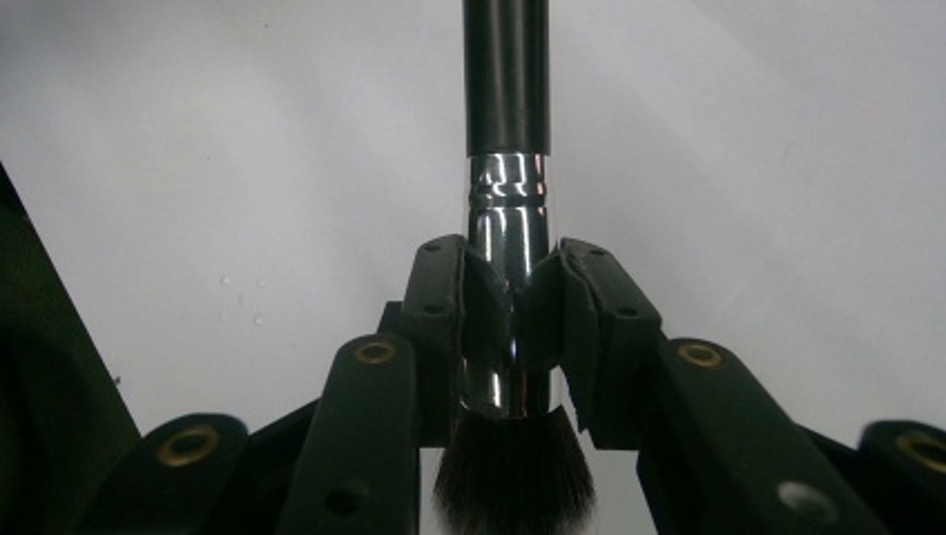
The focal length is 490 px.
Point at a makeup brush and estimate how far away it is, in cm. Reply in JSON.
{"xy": [514, 489], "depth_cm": 8.5}
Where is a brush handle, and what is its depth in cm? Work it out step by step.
Position in the image: (507, 23)
Opposite edges: (467, 78), (547, 78)
Span in the image = 547 - 467 = 80 px
Physical span ≈ 1.4 cm
Depth = focal length × physical span / span in the image = 490 × 1.4 / 80 = 8.6 cm
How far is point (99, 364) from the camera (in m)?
0.188
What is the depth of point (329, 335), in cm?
18.0
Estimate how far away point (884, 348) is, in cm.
16.6
